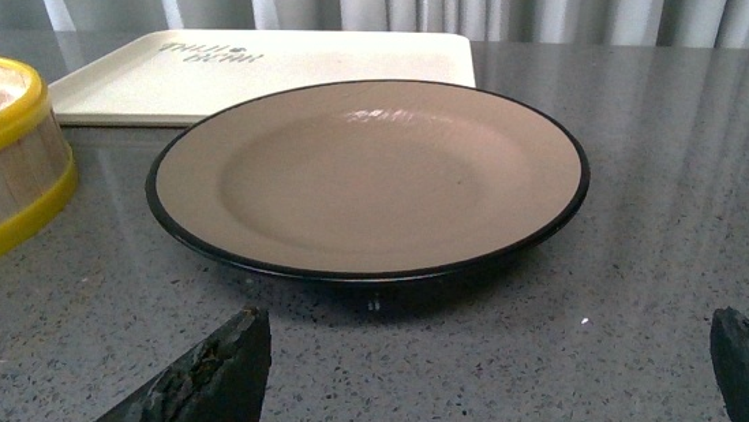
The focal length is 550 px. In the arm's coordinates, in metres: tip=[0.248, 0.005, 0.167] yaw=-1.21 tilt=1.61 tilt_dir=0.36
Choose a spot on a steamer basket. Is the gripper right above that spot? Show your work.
Steamer basket: at (34, 157)
Where the gripper would land: below the picture
Error right in the picture ≈ -0.239 m
Error up in the picture ≈ 0.203 m
Picture right, in the arm's axes = (cos(yaw), sin(yaw)) = (cos(-1.21), sin(-1.21)) = (0.353, -0.936)
Picture up, in the arm's axes = (-sin(yaw), cos(yaw)) = (0.936, 0.353)
Move = error right × picture right + error up × picture up = -0.239 × (0.353, -0.936) + 0.203 × (0.936, 0.353) = (0.106, 0.295) m
Goal = tip + move = (0.248, 0.005) + (0.106, 0.295) = (0.354, 0.300) m
Length of the move = √(0.106² + 0.295²) = 0.313 m
Lined up (within 0.02 m)? 0.313 ≥ 0.02, so no
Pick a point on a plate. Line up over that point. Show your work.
Plate: at (356, 182)
Where the gripper would land: below the picture
Error right in the picture ≈ -0.058 m
Error up in the picture ≈ 0.215 m
Picture right, in the arm's axes = (cos(yaw), sin(yaw)) = (cos(-1.21), sin(-1.21)) = (0.353, -0.936)
Picture up, in the arm's axes = (-sin(yaw), cos(yaw)) = (0.936, 0.353)
Move = error right × picture right + error up × picture up = -0.058 × (0.353, -0.936) + 0.215 × (0.936, 0.353) = (0.181, 0.130) m
Goal = tip + move = (0.248, 0.005) + (0.181, 0.130) = (0.429, 0.135) m
Length of the move = √(0.181² + 0.130²) = 0.223 m
Already lined up (within 0.02 m)? 0.223 ≥ 0.02, so no
